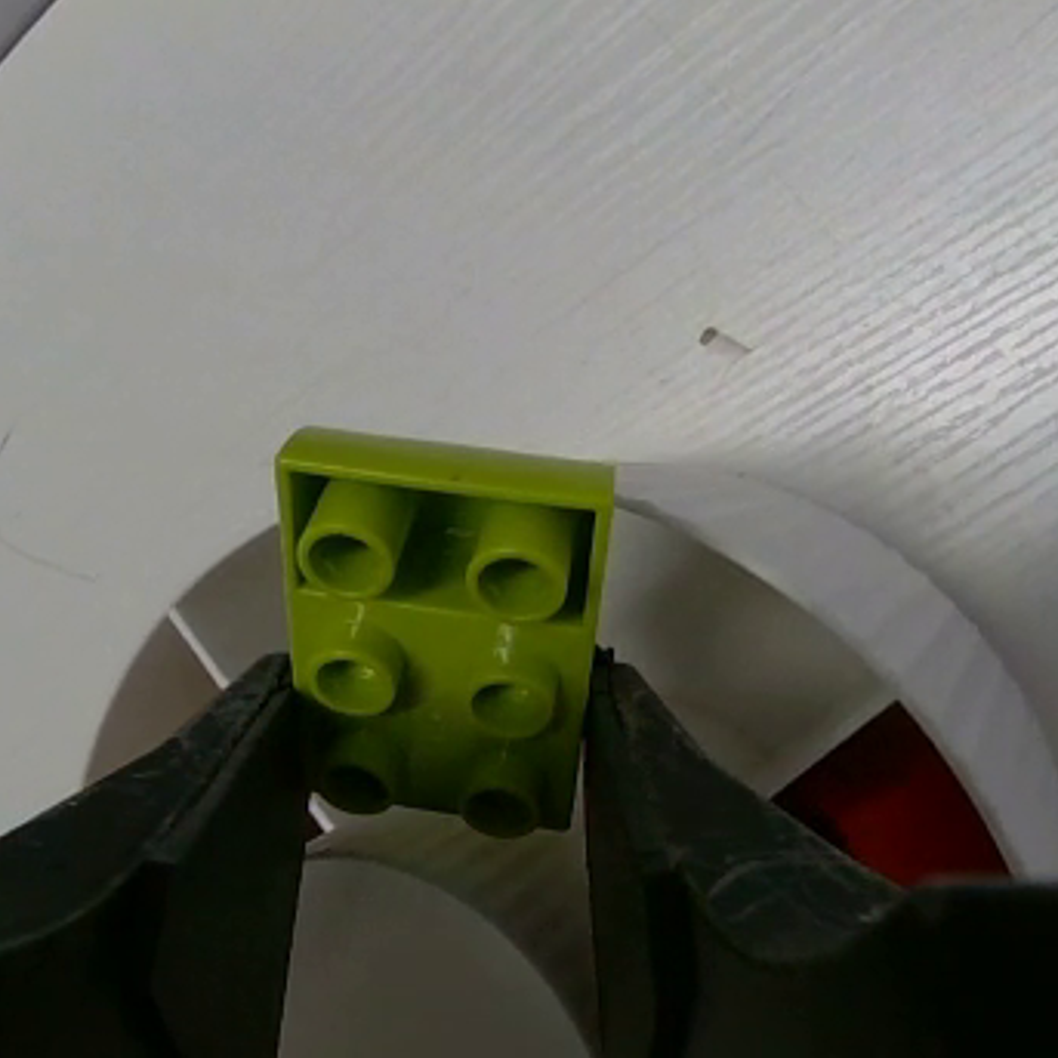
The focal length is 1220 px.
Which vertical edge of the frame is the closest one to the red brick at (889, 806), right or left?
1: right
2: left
1: right

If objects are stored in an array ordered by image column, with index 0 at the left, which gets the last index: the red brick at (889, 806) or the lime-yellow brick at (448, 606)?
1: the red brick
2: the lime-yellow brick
1: the red brick

